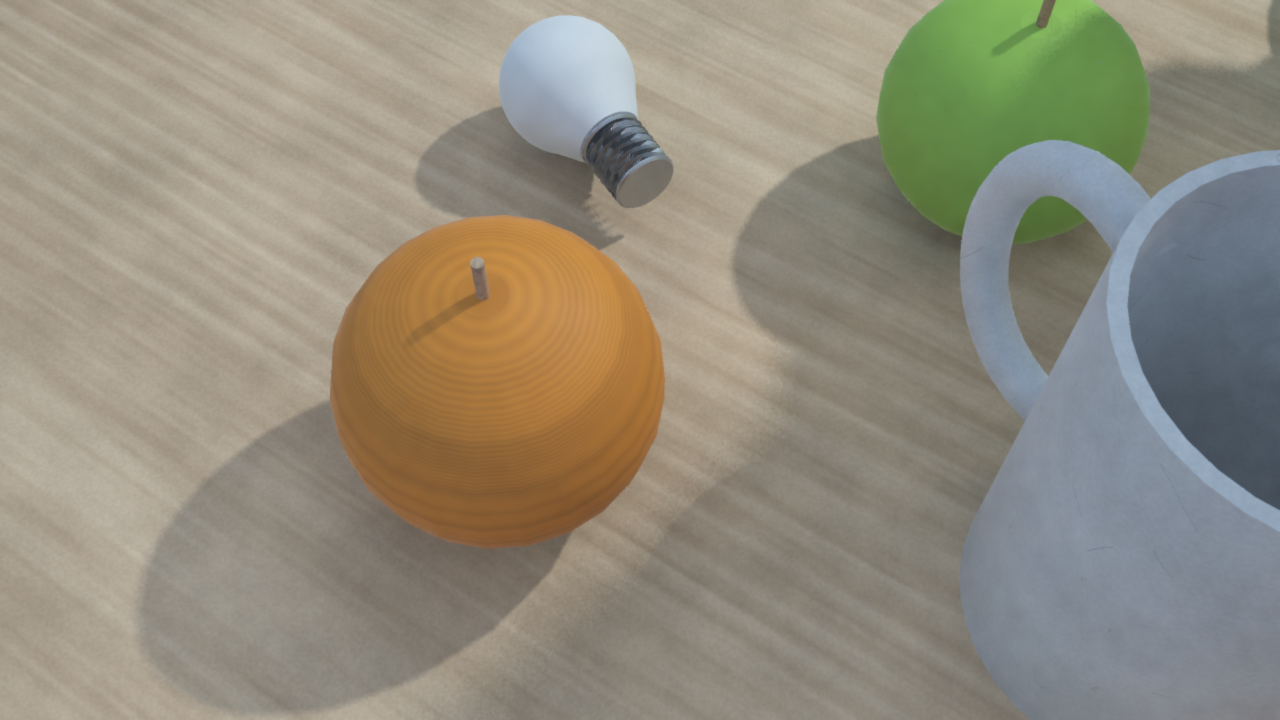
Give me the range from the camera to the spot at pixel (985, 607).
0.257 meters
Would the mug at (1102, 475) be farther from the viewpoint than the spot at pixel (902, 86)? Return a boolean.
False
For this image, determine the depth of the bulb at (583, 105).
0.310 meters
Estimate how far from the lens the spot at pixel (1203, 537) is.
0.181 meters
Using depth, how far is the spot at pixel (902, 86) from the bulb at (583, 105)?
0.075 meters
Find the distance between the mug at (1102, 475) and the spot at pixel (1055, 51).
0.121 meters
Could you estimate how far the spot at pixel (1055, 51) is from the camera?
0.279 meters
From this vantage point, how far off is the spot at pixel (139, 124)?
0.344 meters
